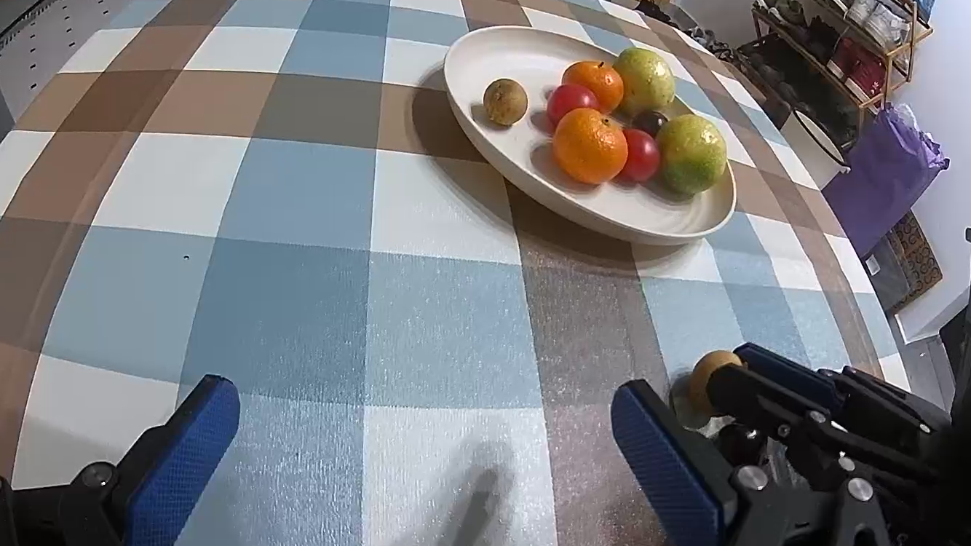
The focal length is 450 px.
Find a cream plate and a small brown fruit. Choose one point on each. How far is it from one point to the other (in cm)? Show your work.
Cream plate: at (528, 54), depth ≈ 29.7 cm
Small brown fruit: at (507, 104), depth ≈ 23.2 cm
Gap across the image ≈ 6.9 cm
Depth gap = 29.7 - 23.2 = 6.5 cm
Total distance = √(gap across the image² + depth gap²) = √(6.9² + 6.5²) = 9.5 cm
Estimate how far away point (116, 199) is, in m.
0.173
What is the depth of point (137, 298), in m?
0.149
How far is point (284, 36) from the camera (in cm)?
28.0
